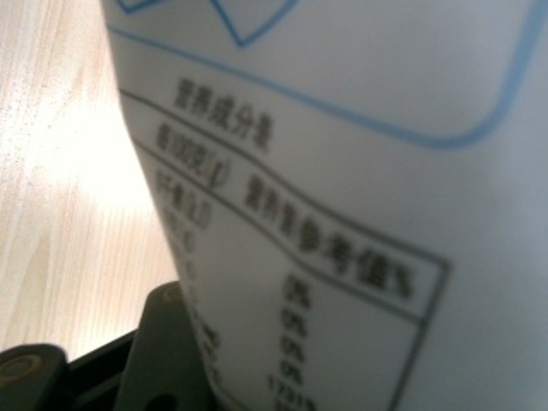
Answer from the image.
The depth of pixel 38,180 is 17.1 centimetres.
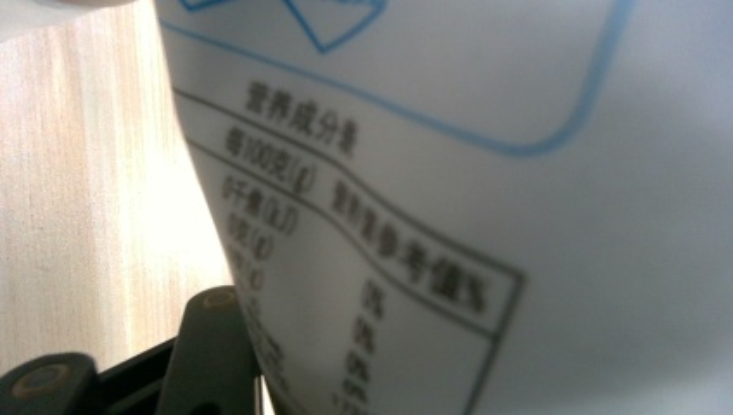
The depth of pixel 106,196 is 14.2 centimetres.
